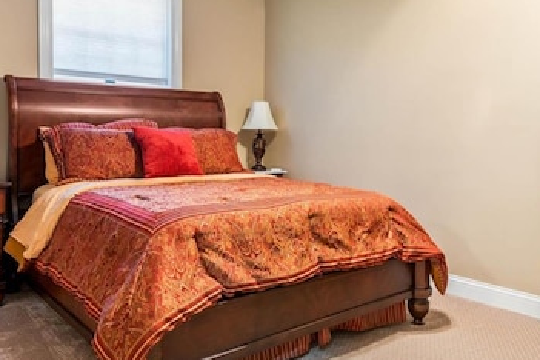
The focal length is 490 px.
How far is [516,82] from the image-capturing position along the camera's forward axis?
2.85 m

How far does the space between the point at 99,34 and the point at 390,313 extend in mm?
3048

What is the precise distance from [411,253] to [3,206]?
8.04ft

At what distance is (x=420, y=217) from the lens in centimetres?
350

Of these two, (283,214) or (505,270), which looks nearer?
(283,214)

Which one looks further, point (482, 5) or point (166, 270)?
point (482, 5)

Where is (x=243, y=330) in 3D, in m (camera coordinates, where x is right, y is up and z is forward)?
(-0.10, -0.62, 2.10)

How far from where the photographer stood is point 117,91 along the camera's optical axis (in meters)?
3.90

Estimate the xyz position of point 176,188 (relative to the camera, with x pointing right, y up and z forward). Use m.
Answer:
(-0.53, -0.04, 2.88)

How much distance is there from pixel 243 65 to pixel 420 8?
6.26 feet

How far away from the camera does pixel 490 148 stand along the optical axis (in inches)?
119

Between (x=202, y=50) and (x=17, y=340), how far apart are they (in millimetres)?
2740

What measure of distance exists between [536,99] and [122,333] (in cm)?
253

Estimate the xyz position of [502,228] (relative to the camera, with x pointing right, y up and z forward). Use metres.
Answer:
(1.49, -0.31, 3.01)

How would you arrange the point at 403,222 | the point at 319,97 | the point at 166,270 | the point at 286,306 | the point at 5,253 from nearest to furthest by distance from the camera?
the point at 166,270, the point at 286,306, the point at 403,222, the point at 5,253, the point at 319,97

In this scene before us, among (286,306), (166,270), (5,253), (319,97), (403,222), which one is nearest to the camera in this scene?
(166,270)

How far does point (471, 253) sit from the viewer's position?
3198 mm

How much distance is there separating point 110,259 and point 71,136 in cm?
142

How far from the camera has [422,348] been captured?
247 cm

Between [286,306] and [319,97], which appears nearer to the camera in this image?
[286,306]

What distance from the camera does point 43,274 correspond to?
2.75 meters

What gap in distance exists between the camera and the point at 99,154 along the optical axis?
326 cm

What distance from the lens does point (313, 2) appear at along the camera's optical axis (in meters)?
4.23
